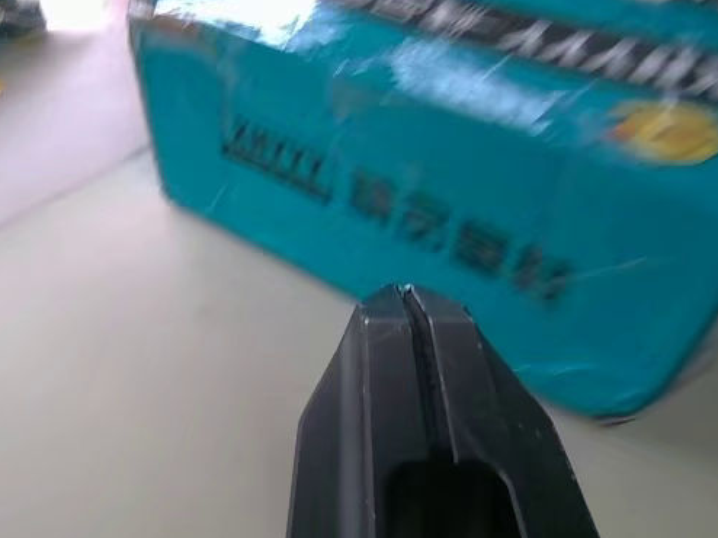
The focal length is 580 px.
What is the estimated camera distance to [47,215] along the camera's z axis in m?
0.266

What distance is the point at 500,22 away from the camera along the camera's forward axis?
21.0 centimetres

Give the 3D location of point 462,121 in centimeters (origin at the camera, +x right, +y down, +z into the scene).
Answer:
(2.9, -4.1, 15.9)

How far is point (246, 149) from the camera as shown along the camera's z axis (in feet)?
0.706

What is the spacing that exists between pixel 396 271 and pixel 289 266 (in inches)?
2.32

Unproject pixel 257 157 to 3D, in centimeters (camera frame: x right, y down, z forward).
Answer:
(-3.8, -4.1, 21.4)

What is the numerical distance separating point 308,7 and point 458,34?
0.188 feet

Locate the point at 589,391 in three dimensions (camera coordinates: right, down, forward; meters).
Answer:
(0.075, 0.040, 0.185)

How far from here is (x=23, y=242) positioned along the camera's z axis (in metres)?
0.253

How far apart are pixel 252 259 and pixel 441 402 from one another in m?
0.194

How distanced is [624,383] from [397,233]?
3.37 inches

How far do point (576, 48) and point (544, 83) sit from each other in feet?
0.103

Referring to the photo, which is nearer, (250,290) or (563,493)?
(563,493)

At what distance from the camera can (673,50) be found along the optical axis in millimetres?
196

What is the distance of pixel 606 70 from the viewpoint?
0.601 feet

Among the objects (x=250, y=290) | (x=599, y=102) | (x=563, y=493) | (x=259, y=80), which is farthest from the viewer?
(x=250, y=290)

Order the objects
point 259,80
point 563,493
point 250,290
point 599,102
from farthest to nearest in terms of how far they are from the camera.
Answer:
point 250,290 > point 259,80 > point 599,102 > point 563,493

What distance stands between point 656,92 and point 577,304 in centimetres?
7.0

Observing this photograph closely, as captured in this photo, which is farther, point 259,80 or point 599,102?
point 259,80

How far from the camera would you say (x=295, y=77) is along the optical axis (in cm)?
18.5

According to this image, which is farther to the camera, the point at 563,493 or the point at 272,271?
the point at 272,271

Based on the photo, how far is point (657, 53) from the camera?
0.194 m

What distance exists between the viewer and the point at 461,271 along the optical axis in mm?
186
